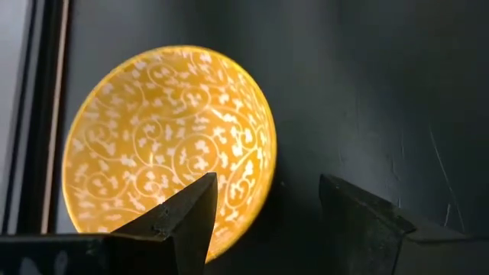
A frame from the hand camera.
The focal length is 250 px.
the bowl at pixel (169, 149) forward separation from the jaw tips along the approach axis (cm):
6.6
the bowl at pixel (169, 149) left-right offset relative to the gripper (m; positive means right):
-0.065
